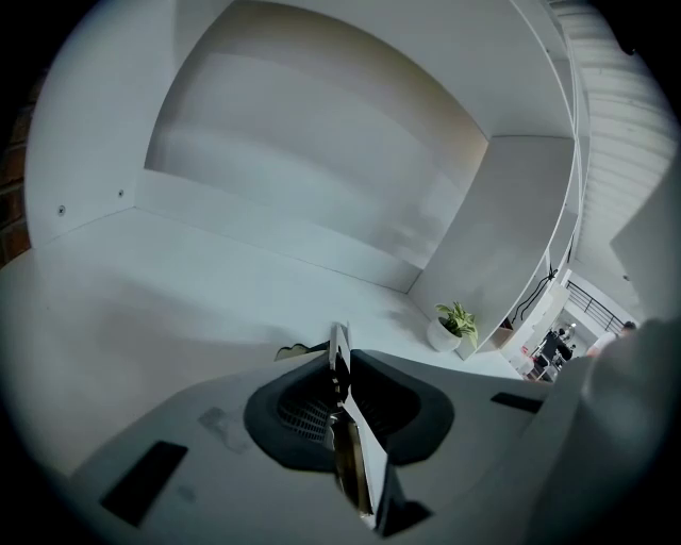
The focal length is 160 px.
The range from the camera to the spot at (466, 178) is 40.6 cm.
The range from the camera to the spot at (374, 141) is 31.8 cm.
The range from the camera to the spot at (327, 208) is 37.4 cm.
The range from the camera to the spot at (269, 253) is 27.8 cm.
The range from the camera to the spot at (285, 244) is 29.1 cm.
